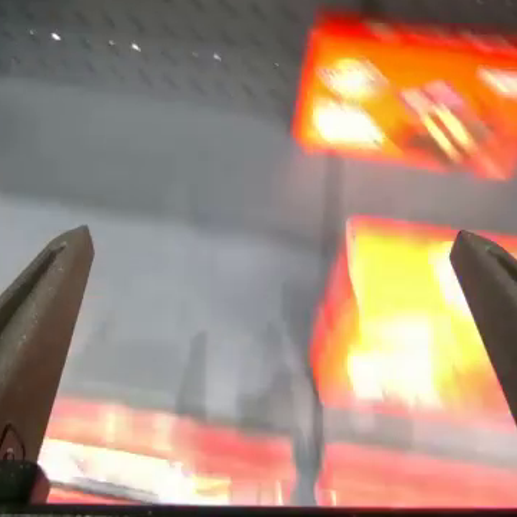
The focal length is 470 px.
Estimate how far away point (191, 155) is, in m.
0.412
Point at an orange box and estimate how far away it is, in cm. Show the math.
Location: (431, 98)
Edge pixels: (425, 169), (445, 29)
Span in the image = √((445 − 425)² + (169 − 29)²) = 141 px
True span ≈ 11.4 cm
Depth = focal length × true span / span in the image = 470 × 11.4 / 141 = 38.0 cm
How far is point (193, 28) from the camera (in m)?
0.378
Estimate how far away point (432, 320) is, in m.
0.218
